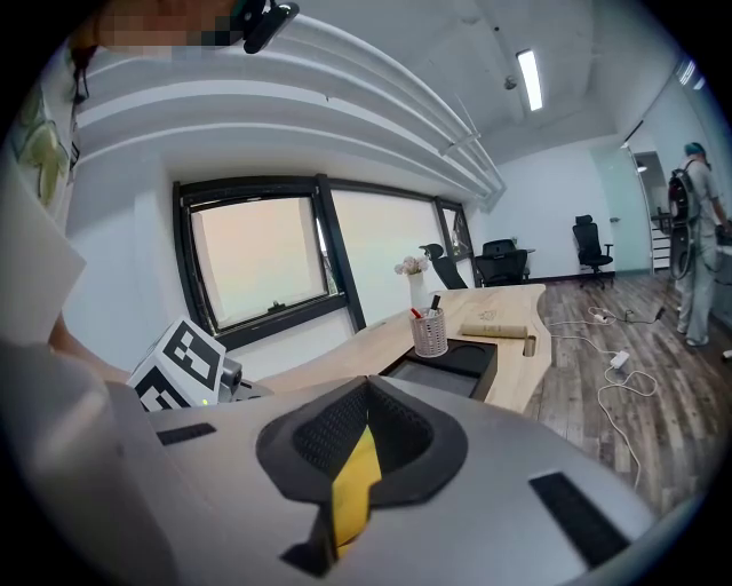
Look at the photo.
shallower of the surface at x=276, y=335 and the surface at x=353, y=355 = surface at x=353, y=355
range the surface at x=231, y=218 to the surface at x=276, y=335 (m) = 0.802
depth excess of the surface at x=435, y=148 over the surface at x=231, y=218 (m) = 0.425
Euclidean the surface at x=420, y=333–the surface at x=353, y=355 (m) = 0.367
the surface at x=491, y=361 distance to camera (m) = 0.299
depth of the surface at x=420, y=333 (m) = 0.380
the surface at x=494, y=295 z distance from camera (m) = 0.846
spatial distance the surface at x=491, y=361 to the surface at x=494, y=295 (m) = 0.724
